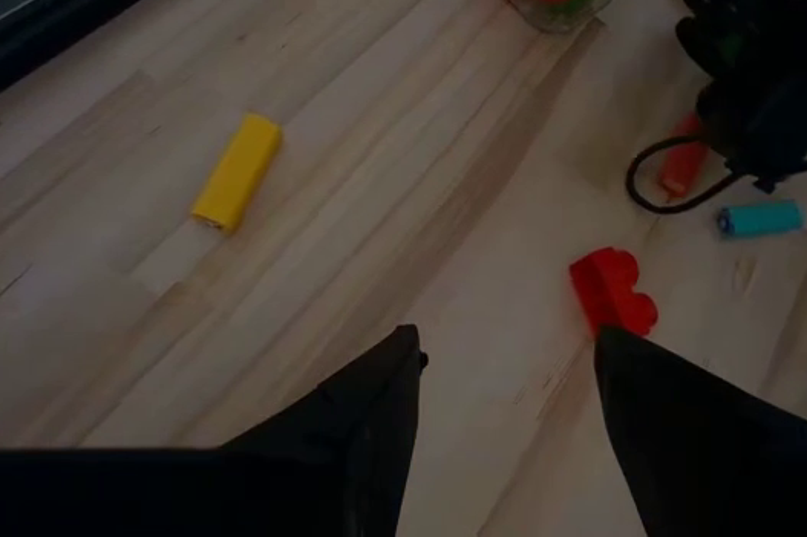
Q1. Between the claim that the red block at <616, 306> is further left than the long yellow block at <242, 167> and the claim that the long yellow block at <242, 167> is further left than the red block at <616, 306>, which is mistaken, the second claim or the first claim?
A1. The first claim

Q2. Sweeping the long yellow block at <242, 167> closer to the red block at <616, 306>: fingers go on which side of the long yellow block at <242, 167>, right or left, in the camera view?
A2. Left

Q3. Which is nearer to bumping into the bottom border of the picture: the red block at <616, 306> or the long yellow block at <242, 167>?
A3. The red block

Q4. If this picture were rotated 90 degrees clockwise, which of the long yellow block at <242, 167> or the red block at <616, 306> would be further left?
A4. The red block

